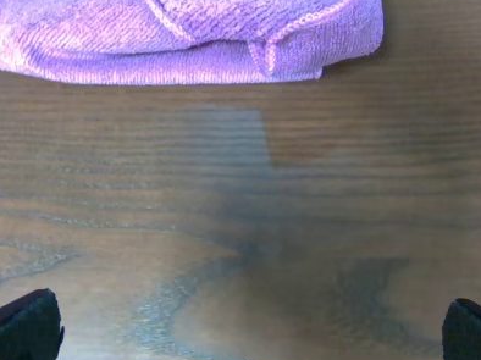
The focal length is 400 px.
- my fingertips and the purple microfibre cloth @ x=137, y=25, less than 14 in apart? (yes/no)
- yes
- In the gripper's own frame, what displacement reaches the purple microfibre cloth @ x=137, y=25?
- 2.1 in left, then 2.4 in up, then 5.0 in forward
